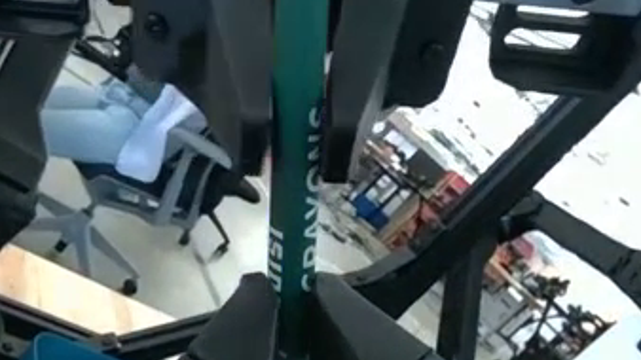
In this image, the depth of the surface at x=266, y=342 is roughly 77 mm.
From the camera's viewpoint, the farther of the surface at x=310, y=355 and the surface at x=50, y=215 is the surface at x=50, y=215.
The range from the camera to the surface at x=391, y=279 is 541 mm.
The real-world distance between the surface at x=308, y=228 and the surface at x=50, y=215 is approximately 2351 mm.
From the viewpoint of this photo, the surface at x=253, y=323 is 84 mm away.
